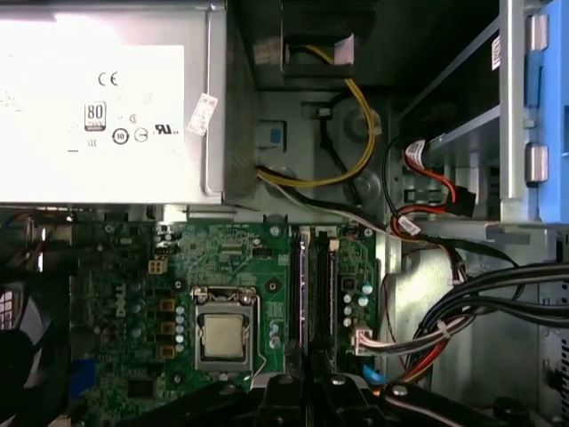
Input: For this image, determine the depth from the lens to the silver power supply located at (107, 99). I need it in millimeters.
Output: 137 mm
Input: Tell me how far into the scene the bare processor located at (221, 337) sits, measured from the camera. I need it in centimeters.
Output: 27.1 cm
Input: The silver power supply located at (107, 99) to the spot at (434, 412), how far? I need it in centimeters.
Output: 15.2 cm
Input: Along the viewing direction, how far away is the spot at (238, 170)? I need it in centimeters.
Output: 17.3 cm
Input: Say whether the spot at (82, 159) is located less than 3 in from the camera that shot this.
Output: no
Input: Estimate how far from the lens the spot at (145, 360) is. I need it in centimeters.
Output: 27.8 cm
